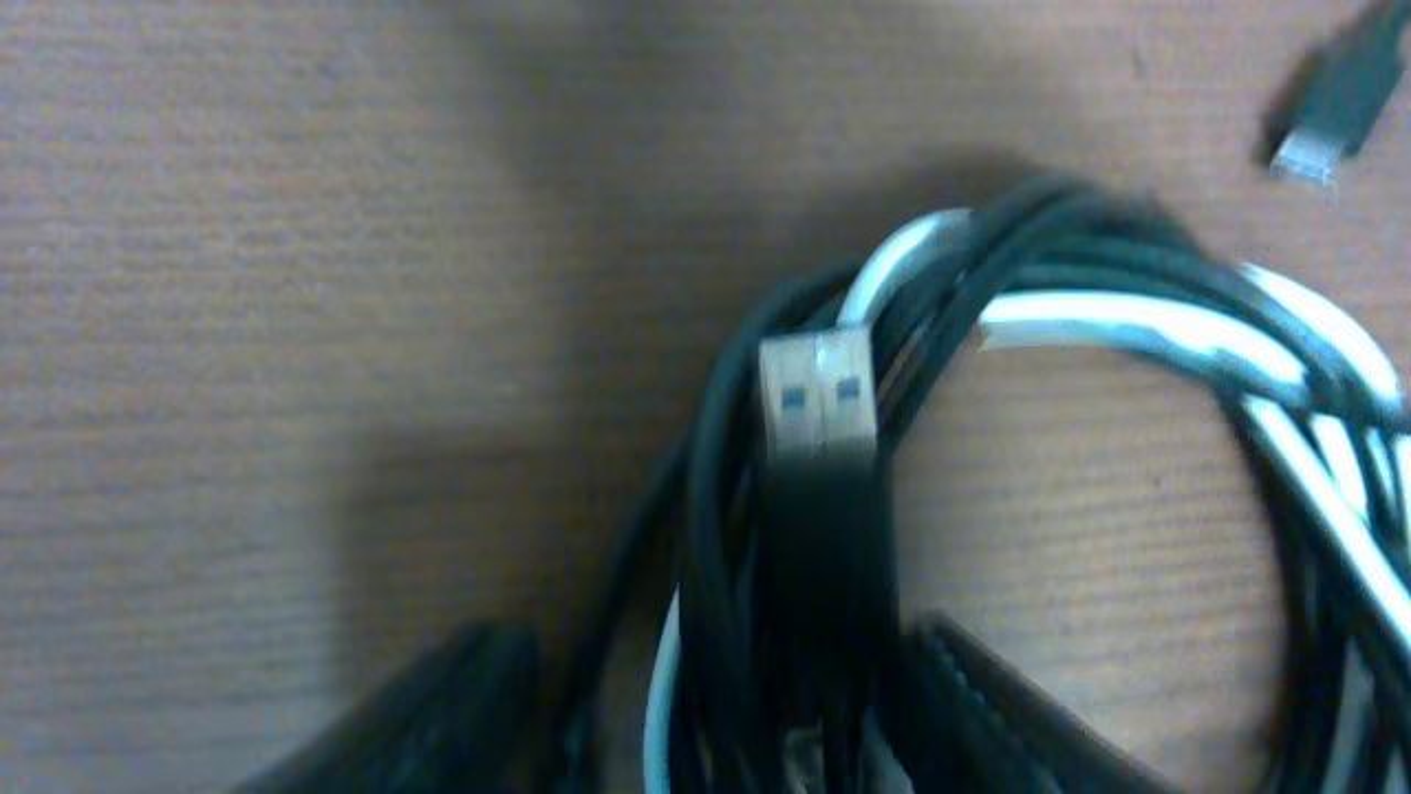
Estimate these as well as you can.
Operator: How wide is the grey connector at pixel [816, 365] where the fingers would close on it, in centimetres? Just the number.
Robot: 1.2
